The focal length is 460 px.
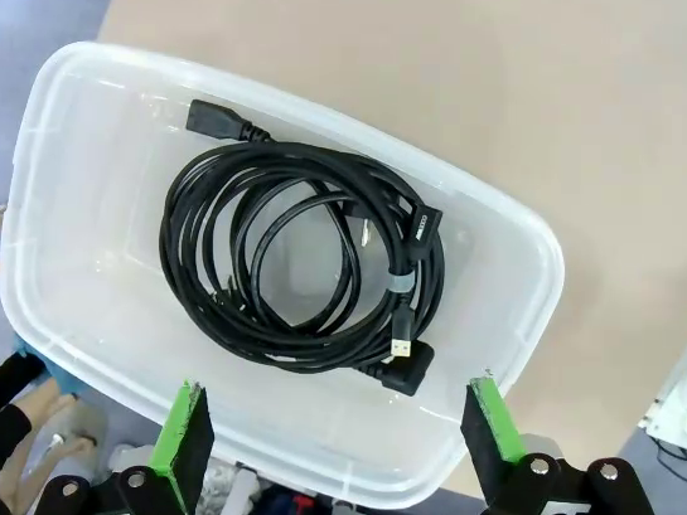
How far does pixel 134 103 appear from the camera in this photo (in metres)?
0.311

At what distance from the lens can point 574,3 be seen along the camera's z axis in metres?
0.283

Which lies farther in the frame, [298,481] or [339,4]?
[339,4]

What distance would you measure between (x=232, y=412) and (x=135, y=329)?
4.10 inches

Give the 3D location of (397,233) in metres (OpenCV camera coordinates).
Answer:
(0.031, -0.014, 0.258)

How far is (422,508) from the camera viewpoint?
144.2 cm

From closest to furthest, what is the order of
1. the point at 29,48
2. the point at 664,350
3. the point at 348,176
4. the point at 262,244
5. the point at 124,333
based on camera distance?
1. the point at 348,176
2. the point at 262,244
3. the point at 124,333
4. the point at 664,350
5. the point at 29,48

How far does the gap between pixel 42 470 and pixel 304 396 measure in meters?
1.649

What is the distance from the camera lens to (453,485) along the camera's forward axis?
15.56 inches

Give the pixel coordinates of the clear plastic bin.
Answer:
[76, 66]

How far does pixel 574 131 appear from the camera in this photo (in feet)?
1.013

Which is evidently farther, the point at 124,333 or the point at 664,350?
the point at 664,350

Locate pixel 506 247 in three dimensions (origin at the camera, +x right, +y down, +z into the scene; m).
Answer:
(0.124, -0.008, 0.335)

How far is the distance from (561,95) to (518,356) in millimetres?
202

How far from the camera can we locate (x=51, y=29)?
117.8 centimetres

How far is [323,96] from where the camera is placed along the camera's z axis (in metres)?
0.321

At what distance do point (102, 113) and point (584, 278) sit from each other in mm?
389

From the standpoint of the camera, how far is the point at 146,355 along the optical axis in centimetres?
30.6
